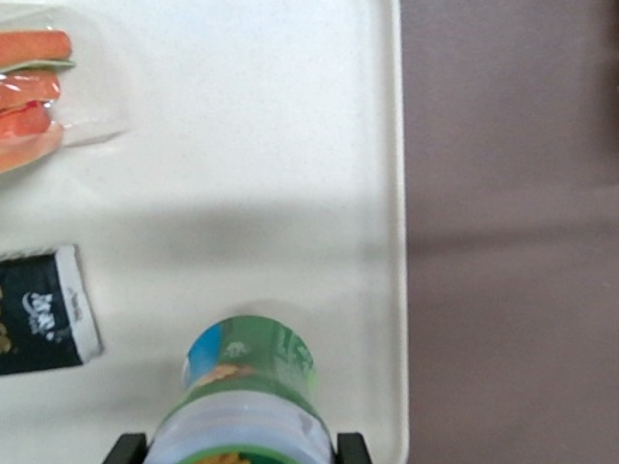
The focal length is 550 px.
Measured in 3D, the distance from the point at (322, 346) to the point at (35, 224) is 14.9 cm.
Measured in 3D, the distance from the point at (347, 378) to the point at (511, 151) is 13.2 cm.
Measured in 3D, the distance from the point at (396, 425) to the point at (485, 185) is 12.6 cm.
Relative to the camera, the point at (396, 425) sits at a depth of 27.2 cm.
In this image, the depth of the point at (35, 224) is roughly 25.0 cm.
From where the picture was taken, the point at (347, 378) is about 27.0 cm away.
